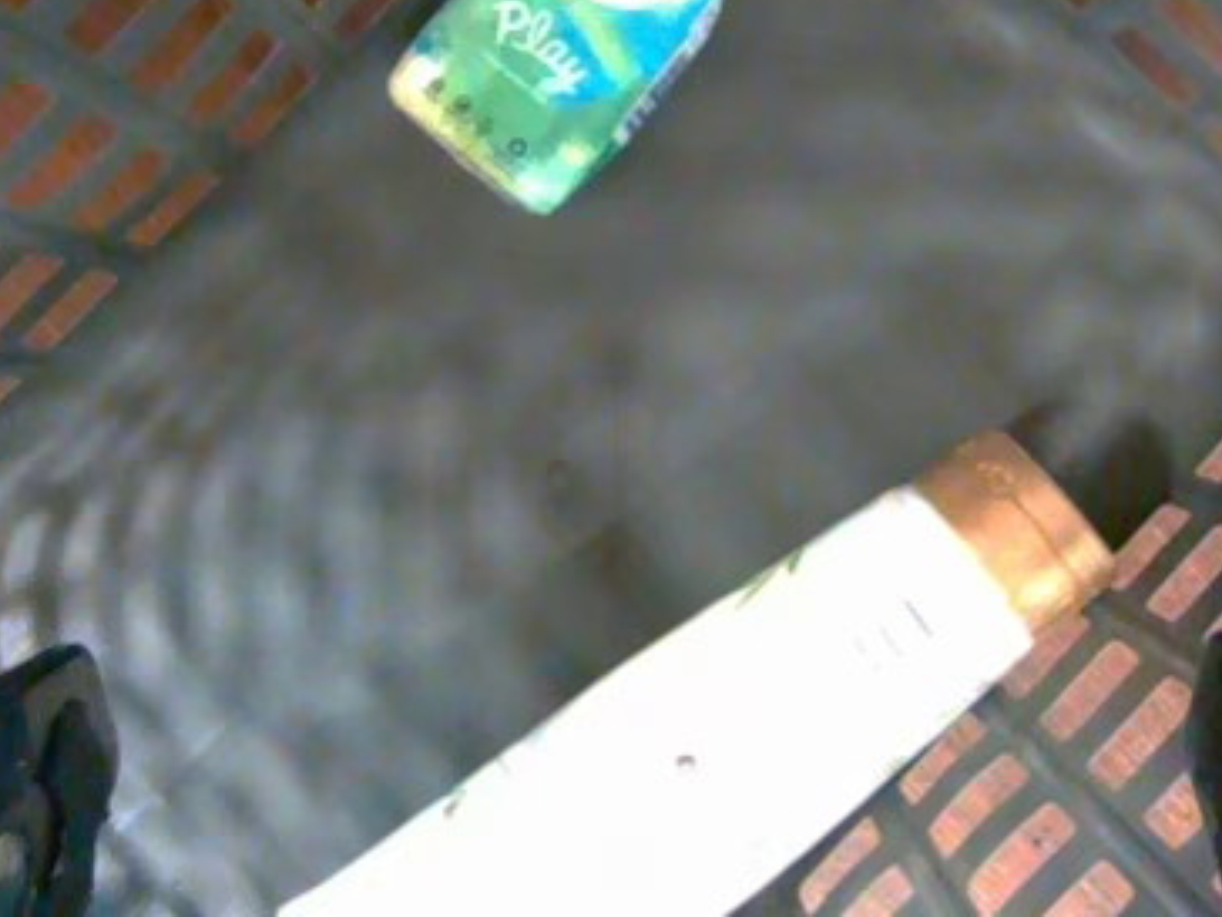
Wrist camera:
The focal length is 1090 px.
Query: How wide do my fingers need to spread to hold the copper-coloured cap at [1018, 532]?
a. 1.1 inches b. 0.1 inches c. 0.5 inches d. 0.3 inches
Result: a.
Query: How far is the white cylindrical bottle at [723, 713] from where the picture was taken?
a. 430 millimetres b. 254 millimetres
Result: b.
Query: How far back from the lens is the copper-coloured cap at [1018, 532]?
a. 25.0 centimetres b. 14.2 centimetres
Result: a.
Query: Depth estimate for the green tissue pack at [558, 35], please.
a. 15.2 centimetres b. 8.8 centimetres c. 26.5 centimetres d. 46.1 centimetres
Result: c.
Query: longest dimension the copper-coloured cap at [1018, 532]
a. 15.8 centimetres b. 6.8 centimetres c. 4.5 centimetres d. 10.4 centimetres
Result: c.
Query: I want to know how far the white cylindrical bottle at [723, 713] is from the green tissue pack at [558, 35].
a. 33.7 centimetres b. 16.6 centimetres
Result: b.
